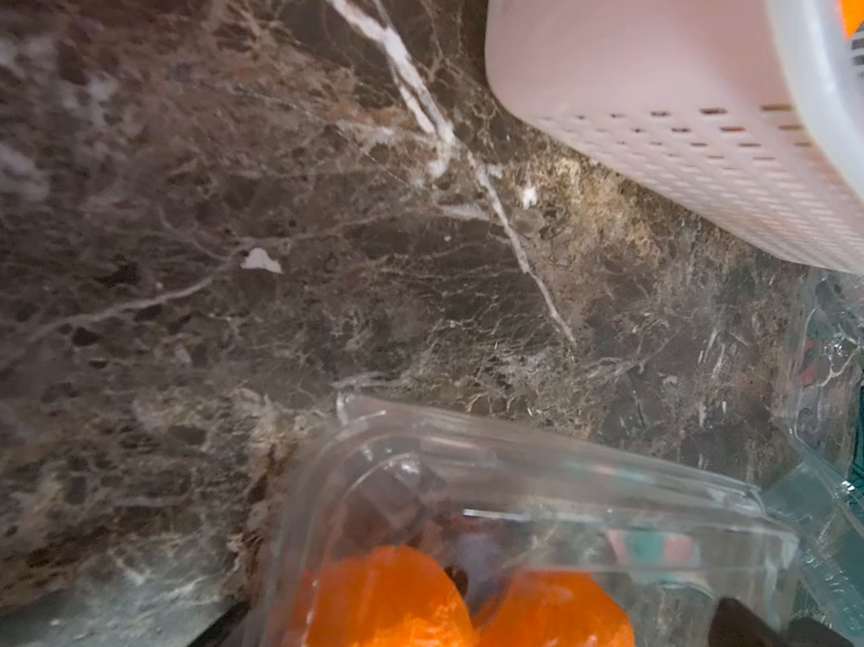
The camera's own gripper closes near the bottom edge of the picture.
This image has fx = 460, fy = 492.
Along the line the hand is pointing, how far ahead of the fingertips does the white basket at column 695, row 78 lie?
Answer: 0.048 m
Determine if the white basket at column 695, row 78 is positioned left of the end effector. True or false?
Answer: False
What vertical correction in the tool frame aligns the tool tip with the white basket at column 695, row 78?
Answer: 0.095 m up
